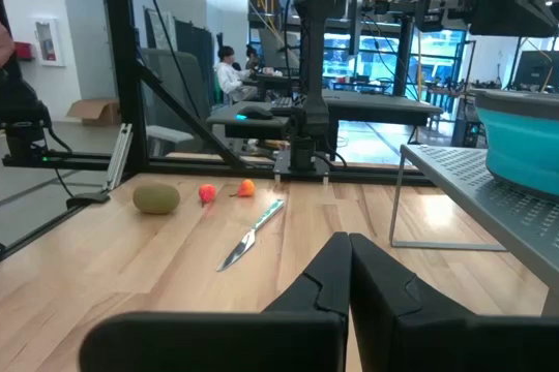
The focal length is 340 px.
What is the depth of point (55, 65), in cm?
389.0
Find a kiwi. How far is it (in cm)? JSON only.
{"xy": [156, 197], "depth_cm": 53.7}
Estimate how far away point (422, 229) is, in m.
0.566
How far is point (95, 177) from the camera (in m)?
0.718
